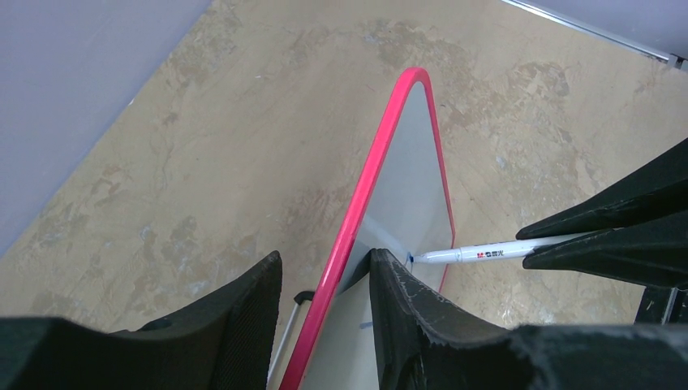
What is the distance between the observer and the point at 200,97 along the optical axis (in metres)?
0.490

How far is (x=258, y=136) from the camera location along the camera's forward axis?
0.469m

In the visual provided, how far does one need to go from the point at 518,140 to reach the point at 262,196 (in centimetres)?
34.2

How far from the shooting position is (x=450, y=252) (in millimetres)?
214

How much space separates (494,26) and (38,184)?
0.658 meters

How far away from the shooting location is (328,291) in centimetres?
11.8

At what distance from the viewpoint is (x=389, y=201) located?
0.526 ft

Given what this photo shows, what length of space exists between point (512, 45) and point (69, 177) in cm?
64.2

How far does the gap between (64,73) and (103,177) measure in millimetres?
131

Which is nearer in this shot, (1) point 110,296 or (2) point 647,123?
(1) point 110,296

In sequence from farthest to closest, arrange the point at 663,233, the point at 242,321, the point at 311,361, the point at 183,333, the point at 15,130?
1. the point at 15,130
2. the point at 663,233
3. the point at 311,361
4. the point at 242,321
5. the point at 183,333

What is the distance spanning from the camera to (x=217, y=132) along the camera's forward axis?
1.552 ft

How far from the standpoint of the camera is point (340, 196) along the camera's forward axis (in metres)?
0.442

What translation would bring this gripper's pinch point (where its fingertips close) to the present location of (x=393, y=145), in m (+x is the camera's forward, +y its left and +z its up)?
(-0.001, -0.026, 0.047)

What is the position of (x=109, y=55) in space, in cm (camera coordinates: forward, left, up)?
(44.7, 31.1, 18.5)

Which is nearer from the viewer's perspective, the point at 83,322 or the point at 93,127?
the point at 83,322

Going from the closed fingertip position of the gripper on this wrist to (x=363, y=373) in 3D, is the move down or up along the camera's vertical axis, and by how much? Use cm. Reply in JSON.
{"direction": "down", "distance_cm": 6.6}

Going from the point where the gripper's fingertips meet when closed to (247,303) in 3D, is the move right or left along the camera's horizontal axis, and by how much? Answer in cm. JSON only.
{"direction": "left", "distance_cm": 2.0}

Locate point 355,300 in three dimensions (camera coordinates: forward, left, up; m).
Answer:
(0.145, -0.003, -0.042)

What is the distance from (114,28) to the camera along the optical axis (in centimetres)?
43.8

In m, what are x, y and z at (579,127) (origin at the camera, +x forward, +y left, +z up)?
(0.459, -0.306, 0.094)

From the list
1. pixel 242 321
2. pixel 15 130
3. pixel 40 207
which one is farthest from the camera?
pixel 40 207

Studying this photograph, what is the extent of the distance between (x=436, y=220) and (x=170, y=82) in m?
0.438

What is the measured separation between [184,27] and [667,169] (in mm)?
590

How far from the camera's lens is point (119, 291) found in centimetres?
41.5

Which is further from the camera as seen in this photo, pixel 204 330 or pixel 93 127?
pixel 93 127

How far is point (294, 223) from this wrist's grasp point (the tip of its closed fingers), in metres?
0.291
